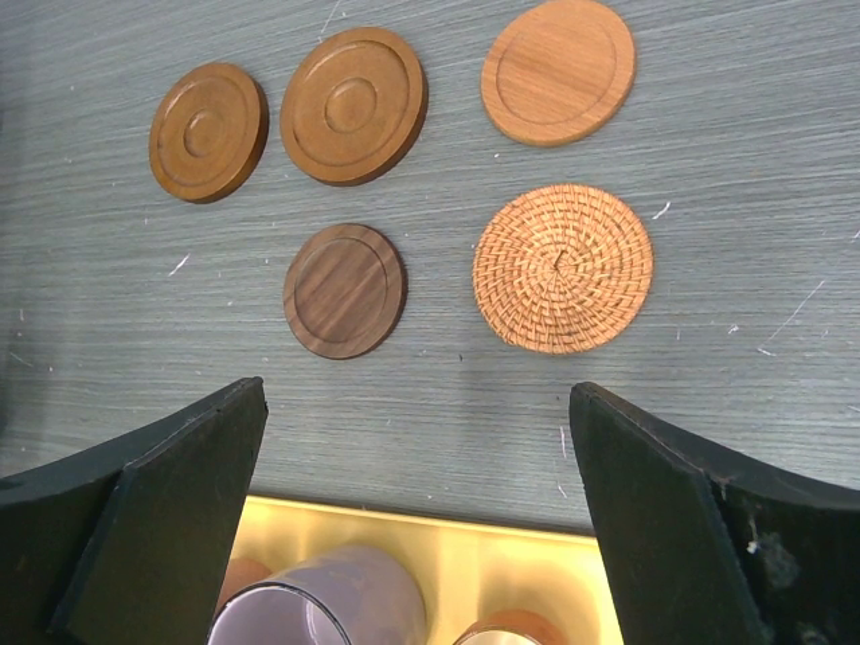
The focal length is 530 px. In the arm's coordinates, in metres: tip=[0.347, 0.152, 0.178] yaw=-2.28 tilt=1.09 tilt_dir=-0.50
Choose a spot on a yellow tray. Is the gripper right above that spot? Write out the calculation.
Yellow tray: pixel (473, 570)
Going straight down, the gripper lands at: (525, 408)
Offset right in the picture ~ -0.032 m
Offset up in the picture ~ -0.089 m
Picture right, in the arm's axes = (cos(yaw), sin(yaw)) = (cos(-2.28), sin(-2.28)) = (-0.651, -0.759)
Picture up, in the arm's axes = (-sin(yaw), cos(yaw)) = (0.759, -0.651)
Move = offset right * picture right + offset up * picture up = -0.032 * (-0.651, -0.759) + (-0.089) * (0.759, -0.651) = (-0.047, 0.082) m
Goal = tip + move = (0.347, 0.152) + (-0.047, 0.082) = (0.300, 0.234) m
Distance to move = sqrt((-0.047)**2 + 0.082**2) = 0.095 m
Lined up (within 0.02 m)? 0.095 >= 0.02, so no
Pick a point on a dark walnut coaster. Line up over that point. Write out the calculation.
Dark walnut coaster: pixel (344, 288)
Going straight down, the gripper lands at: (525, 408)
Offset right in the picture ~ -0.113 m
Offset up in the picture ~ 0.078 m
Picture right, in the arm's axes = (cos(yaw), sin(yaw)) = (cos(-2.28), sin(-2.28)) = (-0.651, -0.759)
Picture up, in the arm's axes = (-sin(yaw), cos(yaw)) = (0.759, -0.651)
Move = offset right * picture right + offset up * picture up = -0.113 * (-0.651, -0.759) + 0.078 * (0.759, -0.651) = (0.133, 0.035) m
Goal = tip + move = (0.347, 0.152) + (0.133, 0.035) = (0.480, 0.187) m
Distance to move = sqrt(0.133**2 + 0.035**2) = 0.138 m
Lined up already (within 0.02 m)? 0.138 >= 0.02, so no
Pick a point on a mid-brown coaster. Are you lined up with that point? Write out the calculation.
Mid-brown coaster: pixel (210, 124)
Going straight down, the gripper lands at: (525, 408)
Offset right in the picture ~ -0.231 m
Offset up in the picture ~ 0.218 m
Picture right, in the arm's axes = (cos(yaw), sin(yaw)) = (cos(-2.28), sin(-2.28)) = (-0.651, -0.759)
Picture up, in the arm's axes = (-sin(yaw), cos(yaw)) = (0.759, -0.651)
Move = offset right * picture right + offset up * picture up = -0.231 * (-0.651, -0.759) + 0.218 * (0.759, -0.651) = (0.316, 0.033) m
Goal = tip + move = (0.347, 0.152) + (0.316, 0.033) = (0.663, 0.185) m
Distance to move = sqrt(0.316**2 + 0.033**2) = 0.318 m
Lined up (within 0.02 m)? 0.318 >= 0.02, so no
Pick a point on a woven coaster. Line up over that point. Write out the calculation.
Woven coaster: pixel (562, 268)
Going straight down, the gripper lands at: (525, 408)
Offset right in the picture ~ 0.026 m
Offset up in the picture ~ 0.077 m
Picture right, in the arm's axes = (cos(yaw), sin(yaw)) = (cos(-2.28), sin(-2.28)) = (-0.651, -0.759)
Picture up, in the arm's axes = (-sin(yaw), cos(yaw)) = (0.759, -0.651)
Move = offset right * picture right + offset up * picture up = 0.026 * (-0.651, -0.759) + 0.077 * (0.759, -0.651) = (0.042, -0.070) m
Goal = tip + move = (0.347, 0.152) + (0.042, -0.070) = (0.389, 0.082) m
Distance to move = sqrt(0.042**2 + (-0.070)**2) = 0.082 m
Lined up already (within 0.02 m)? 0.082 >= 0.02, so no
